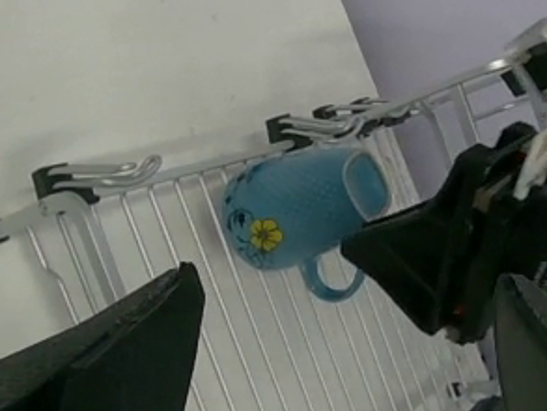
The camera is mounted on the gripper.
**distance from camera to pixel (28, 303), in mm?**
Roughly 475 millimeters.

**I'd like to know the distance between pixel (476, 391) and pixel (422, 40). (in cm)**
Close to 39.3 centimeters.

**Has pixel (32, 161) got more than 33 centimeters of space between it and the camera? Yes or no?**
yes

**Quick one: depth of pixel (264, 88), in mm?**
Estimated at 686 millimeters.

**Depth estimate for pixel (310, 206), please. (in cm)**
The camera is 50.1 centimeters from pixel (310, 206).

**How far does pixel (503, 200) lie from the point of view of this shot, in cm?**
I'd say 33.0 centimeters.

